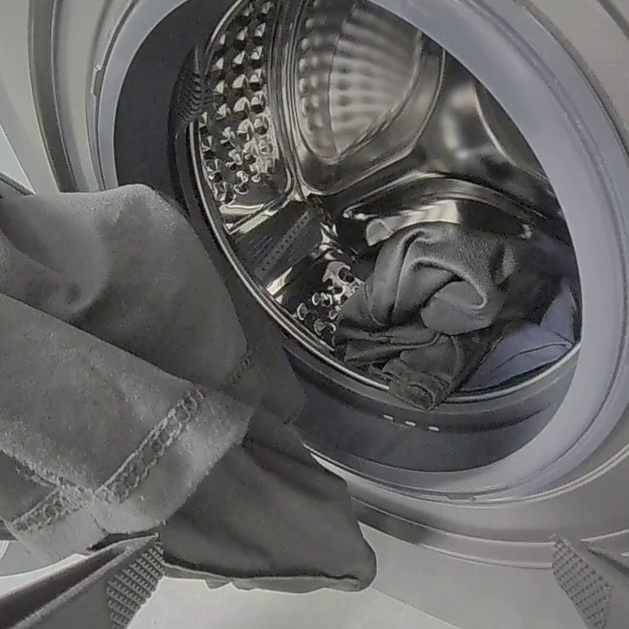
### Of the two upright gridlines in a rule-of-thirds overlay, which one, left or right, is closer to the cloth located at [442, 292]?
Right

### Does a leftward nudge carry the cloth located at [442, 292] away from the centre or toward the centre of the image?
Toward the centre

